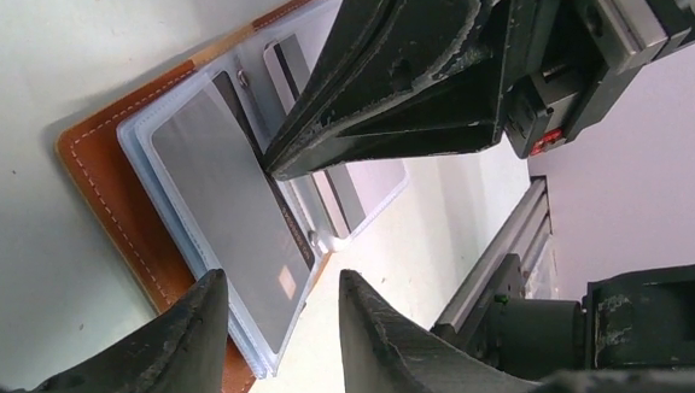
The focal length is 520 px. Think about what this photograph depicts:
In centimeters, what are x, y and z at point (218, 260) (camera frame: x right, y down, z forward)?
(-4.0, 2.0, 15.5)

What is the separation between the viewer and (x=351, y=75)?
15.0 centimetres

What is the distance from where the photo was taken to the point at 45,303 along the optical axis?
12.0 cm

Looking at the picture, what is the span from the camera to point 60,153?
12.5cm

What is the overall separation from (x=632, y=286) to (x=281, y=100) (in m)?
0.288

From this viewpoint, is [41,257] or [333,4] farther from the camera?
[333,4]

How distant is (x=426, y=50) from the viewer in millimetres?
122

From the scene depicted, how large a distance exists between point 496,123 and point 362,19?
0.182 feet

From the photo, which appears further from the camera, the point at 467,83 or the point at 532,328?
the point at 532,328

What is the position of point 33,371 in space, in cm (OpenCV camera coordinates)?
(-7.7, 4.3, 11.6)

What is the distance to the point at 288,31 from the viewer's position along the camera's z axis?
19.6cm

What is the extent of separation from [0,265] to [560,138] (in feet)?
0.531

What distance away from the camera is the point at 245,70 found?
0.189 metres

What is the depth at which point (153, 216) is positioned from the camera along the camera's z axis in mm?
146

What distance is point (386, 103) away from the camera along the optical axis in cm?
14.2

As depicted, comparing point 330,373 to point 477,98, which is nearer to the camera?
point 477,98

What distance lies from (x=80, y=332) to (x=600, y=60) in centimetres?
14.8

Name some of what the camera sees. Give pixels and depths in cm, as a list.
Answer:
- card holder (103,186): 13.3 cm
- grey card (232,193): 16.6 cm
